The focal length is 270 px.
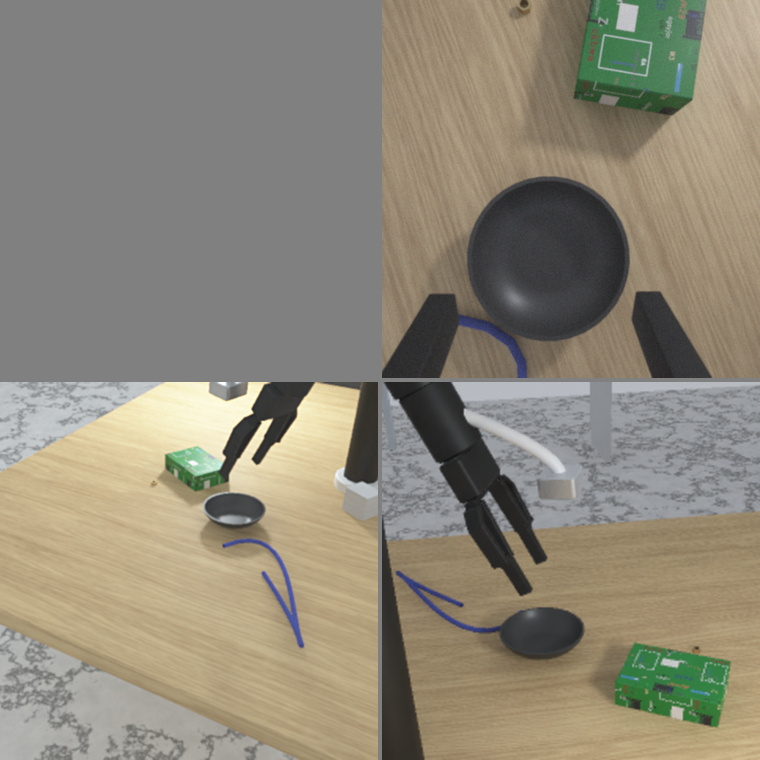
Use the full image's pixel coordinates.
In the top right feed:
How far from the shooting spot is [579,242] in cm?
19.6

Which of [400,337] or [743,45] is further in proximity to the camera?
[743,45]

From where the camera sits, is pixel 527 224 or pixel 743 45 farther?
pixel 743 45

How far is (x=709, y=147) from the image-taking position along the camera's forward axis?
8.35 inches

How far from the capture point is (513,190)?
175 mm

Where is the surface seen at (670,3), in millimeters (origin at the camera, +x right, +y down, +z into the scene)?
(65, -123, 184)

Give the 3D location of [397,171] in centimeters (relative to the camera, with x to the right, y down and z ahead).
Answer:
(-12.9, -1.3, 19.4)

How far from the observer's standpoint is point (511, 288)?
0.610 ft

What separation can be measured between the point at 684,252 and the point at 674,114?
0.103m

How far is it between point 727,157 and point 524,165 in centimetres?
15.3

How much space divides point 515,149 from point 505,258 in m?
0.080

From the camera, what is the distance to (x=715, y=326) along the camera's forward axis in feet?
0.667

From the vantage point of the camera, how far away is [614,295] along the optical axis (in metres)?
0.175

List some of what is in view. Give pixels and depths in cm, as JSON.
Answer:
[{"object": "bowl", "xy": [548, 258], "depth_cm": 19.4}, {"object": "box", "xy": [641, 54], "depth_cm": 18.0}, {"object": "nut", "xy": [524, 10], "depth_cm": 20.4}]

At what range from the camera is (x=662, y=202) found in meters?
0.207

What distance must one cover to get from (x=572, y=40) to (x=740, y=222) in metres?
0.186

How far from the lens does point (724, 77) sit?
21.7cm
